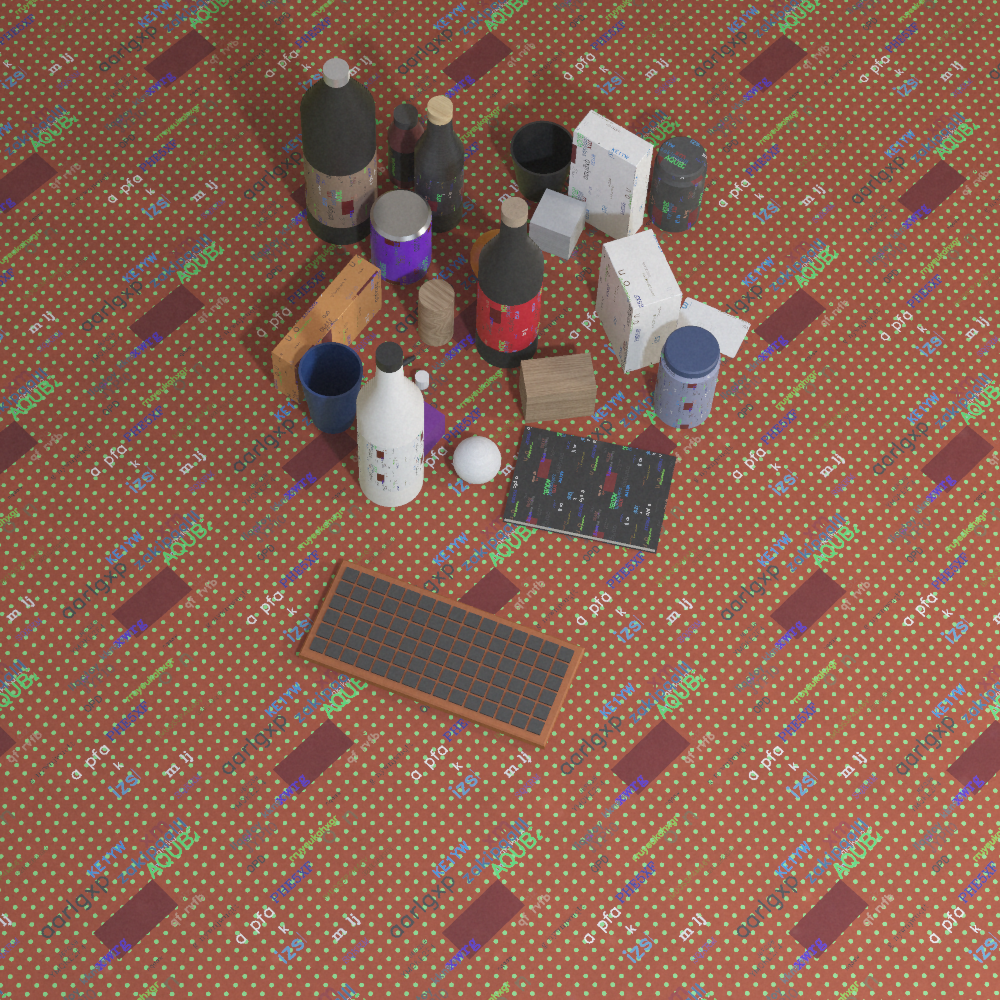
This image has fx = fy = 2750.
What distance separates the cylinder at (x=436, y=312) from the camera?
10.7 ft
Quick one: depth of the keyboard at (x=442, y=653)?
10.3 ft
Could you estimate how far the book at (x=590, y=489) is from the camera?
10.6 ft
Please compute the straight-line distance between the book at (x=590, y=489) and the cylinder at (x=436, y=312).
0.9 ft
